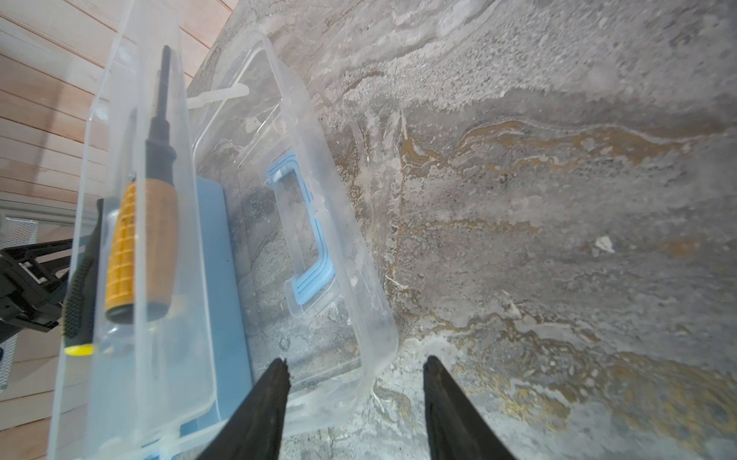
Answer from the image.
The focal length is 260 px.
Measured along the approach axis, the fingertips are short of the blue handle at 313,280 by 0.106 meters.
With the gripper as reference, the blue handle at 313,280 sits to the left.
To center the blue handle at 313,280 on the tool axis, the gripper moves 0.028 meters to the left and 0.043 meters down.
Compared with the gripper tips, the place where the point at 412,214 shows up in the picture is higher.
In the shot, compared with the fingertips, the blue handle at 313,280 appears higher.
